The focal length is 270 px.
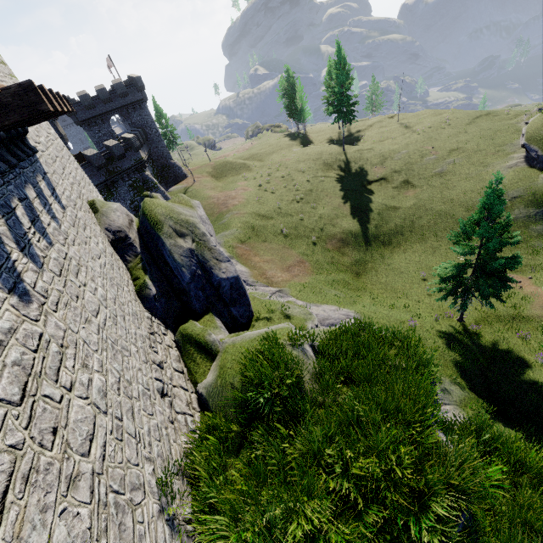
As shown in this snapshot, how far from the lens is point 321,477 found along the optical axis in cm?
537

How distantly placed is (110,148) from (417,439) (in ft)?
136

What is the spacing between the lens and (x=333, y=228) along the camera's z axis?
3269cm

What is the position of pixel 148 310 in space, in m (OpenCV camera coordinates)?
(-5.24, 1.68, 11.59)

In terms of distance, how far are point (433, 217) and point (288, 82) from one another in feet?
163

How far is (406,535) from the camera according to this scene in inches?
184

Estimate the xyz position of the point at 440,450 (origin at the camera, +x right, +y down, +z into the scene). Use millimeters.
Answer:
(3234, 3412, 5188)

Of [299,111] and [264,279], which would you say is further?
[299,111]

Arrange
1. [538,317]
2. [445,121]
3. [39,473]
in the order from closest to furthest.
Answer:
[39,473], [538,317], [445,121]

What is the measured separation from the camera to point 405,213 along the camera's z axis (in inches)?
1319

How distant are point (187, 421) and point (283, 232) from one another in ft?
82.4

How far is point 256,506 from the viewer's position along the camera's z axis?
4891 millimetres

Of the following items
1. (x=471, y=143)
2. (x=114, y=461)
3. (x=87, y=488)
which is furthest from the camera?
(x=471, y=143)

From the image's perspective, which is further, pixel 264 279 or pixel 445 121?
pixel 445 121

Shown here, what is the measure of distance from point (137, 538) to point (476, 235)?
1796 cm

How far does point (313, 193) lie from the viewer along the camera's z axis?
38.6m

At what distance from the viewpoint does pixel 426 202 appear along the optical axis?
33500 millimetres

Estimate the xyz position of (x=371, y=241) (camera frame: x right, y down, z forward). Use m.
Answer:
(11.59, -3.50, 31.56)

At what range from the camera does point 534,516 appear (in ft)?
19.0

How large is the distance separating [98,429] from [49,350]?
151 cm

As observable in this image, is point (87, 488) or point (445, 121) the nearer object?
point (87, 488)

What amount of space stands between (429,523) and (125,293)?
34.1ft

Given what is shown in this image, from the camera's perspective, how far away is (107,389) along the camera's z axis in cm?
534
